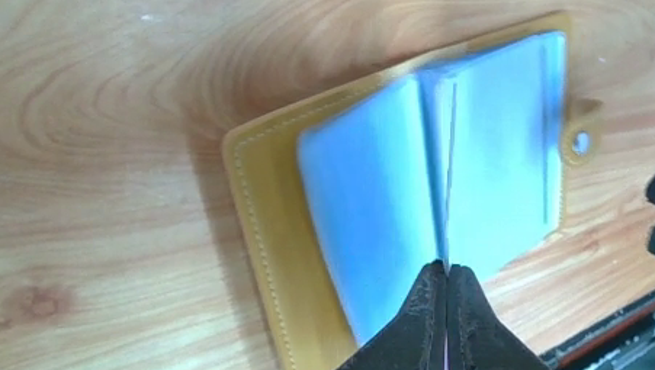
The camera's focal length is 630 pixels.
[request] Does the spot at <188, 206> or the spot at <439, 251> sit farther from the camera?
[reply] spot at <439, 251>
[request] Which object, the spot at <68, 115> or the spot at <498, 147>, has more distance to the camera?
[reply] spot at <498, 147>
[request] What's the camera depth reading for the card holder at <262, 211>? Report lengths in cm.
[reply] 19.2
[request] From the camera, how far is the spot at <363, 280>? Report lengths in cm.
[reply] 21.6
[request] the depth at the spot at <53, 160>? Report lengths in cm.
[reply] 16.8
